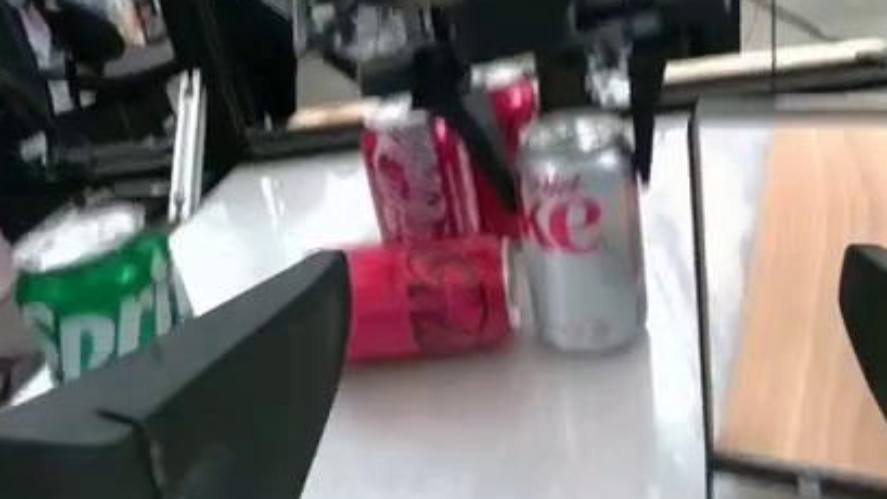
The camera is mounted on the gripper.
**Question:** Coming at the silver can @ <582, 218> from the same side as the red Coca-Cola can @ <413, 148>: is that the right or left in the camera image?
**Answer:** Left

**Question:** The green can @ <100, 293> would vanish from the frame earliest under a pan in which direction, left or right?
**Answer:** Right

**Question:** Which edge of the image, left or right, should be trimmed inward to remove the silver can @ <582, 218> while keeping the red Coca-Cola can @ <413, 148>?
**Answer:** Right

